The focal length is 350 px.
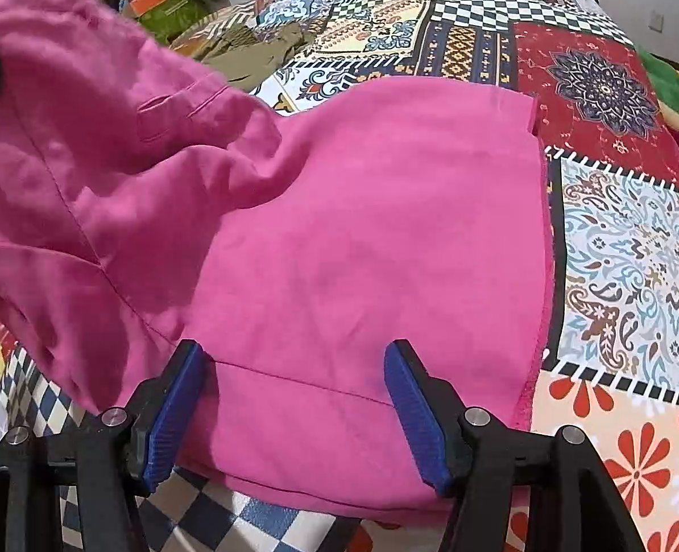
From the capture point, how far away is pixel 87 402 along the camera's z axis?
0.320 feet

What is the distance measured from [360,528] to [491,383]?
6.1 cm

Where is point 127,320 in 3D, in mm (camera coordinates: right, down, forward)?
(-79, 18, 114)

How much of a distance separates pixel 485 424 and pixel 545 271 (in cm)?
8.4

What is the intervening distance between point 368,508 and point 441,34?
0.35m

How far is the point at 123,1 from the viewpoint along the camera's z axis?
1.06 m

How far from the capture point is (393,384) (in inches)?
3.98

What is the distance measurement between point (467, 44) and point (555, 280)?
9.11 inches

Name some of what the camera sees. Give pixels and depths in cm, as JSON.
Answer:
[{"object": "pink pants", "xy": [357, 256], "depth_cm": 13.4}]

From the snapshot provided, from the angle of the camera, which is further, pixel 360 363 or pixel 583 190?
pixel 583 190

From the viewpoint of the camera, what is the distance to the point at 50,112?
8.8cm

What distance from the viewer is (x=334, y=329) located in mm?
118

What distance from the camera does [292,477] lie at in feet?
0.29

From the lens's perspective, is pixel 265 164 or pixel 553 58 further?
pixel 553 58

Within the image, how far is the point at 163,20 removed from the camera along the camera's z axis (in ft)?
3.75

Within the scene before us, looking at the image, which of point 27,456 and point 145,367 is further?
point 145,367

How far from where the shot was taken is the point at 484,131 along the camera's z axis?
0.587 ft

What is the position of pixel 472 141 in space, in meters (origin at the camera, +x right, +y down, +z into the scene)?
(0.076, -0.072, 0.175)
